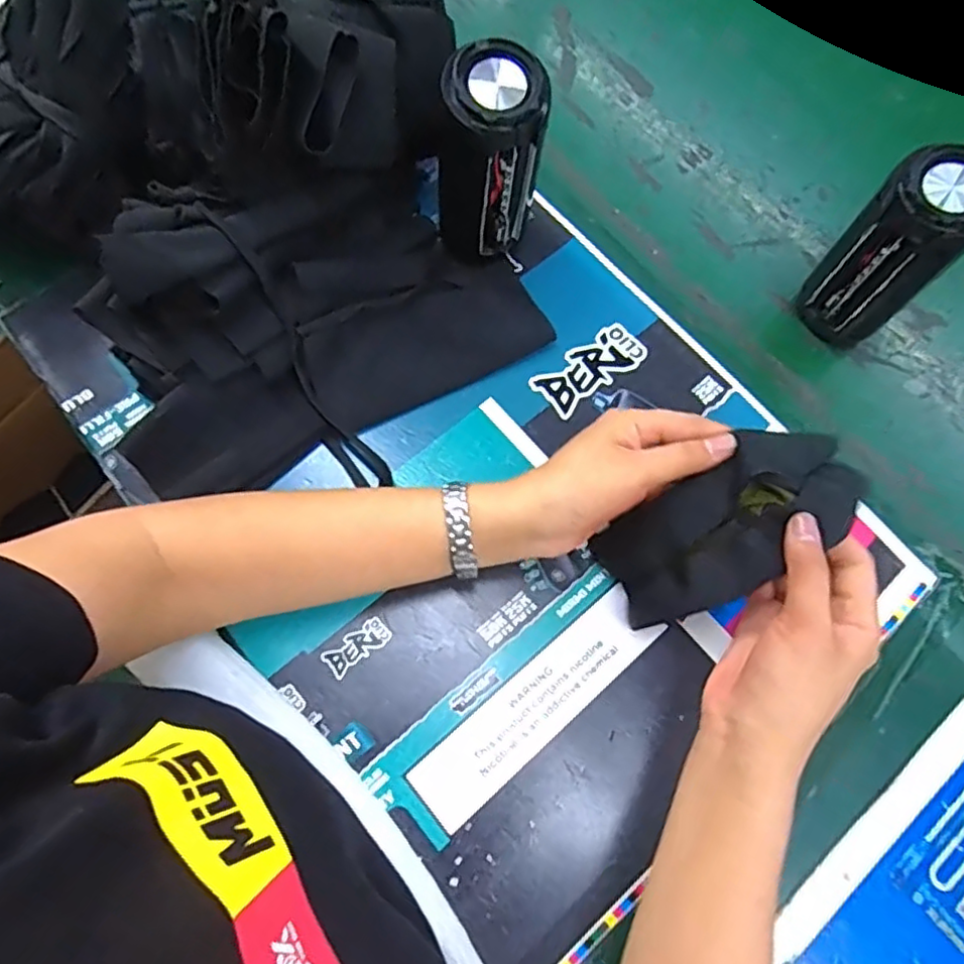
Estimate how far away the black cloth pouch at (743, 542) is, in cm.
38.6
